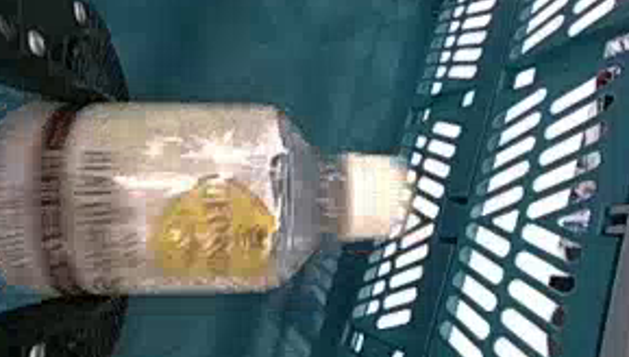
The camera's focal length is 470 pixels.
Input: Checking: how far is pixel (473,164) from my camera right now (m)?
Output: 0.275
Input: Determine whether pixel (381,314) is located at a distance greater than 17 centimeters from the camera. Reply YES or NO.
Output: YES
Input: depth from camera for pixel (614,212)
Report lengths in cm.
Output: 18.2
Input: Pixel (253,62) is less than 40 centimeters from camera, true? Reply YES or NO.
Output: YES
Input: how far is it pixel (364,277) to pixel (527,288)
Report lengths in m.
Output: 0.150
